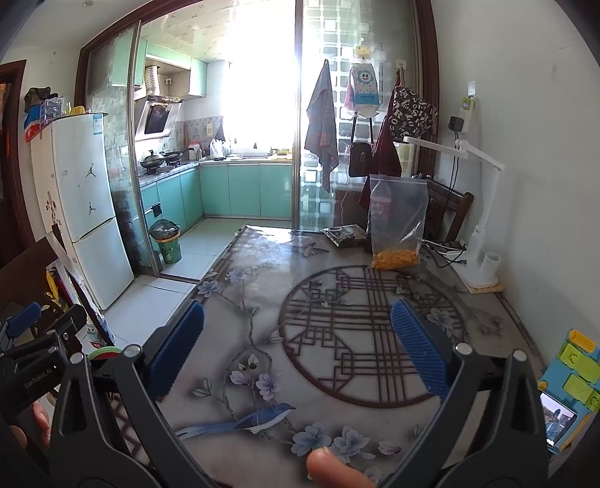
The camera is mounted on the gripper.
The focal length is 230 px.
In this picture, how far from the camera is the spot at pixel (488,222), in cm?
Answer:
56.1 centimeters.
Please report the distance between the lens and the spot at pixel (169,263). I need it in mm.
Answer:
1953 millimeters.
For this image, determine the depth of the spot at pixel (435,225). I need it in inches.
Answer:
38.0 inches.
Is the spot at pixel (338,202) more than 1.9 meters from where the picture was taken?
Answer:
No.
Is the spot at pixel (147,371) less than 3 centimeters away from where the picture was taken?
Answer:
No.
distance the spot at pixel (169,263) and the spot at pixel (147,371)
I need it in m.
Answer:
2.242 meters.
